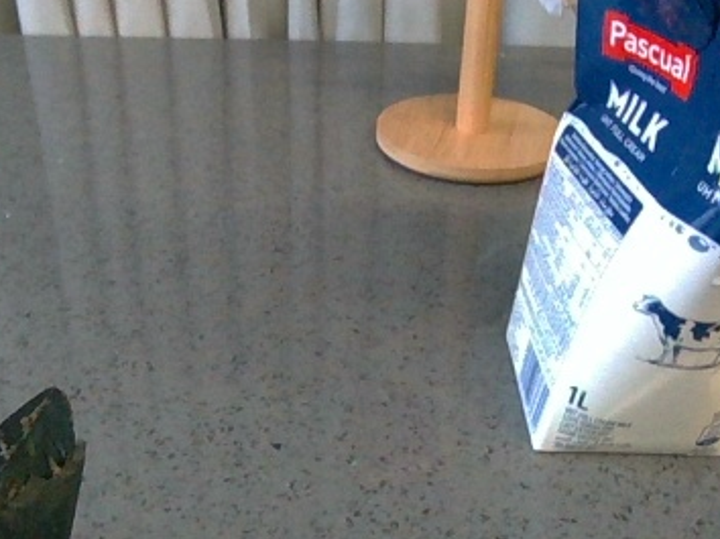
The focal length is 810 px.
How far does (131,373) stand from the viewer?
33.4 centimetres

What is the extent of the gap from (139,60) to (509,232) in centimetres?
39.6

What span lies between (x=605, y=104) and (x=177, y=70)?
0.470 m

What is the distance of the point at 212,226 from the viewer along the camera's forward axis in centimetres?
44.2

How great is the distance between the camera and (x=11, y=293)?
378 mm

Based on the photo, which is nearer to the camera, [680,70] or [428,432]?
[680,70]

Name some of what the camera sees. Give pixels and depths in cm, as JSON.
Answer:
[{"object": "milk", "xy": [664, 157], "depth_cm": 24.7}]

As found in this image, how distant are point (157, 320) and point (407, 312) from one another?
115 millimetres

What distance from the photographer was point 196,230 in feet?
1.432

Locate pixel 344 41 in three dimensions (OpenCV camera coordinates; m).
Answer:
(-0.015, -0.212, 0.745)

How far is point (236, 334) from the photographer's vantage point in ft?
1.178

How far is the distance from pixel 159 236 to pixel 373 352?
148 mm

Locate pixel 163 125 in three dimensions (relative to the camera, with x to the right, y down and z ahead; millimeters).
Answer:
(-139, -102, 563)

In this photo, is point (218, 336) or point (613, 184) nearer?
point (613, 184)

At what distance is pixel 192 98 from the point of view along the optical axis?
613 mm

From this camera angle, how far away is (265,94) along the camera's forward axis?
623 millimetres

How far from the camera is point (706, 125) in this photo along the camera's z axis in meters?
0.228

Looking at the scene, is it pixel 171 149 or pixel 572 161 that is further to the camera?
pixel 171 149
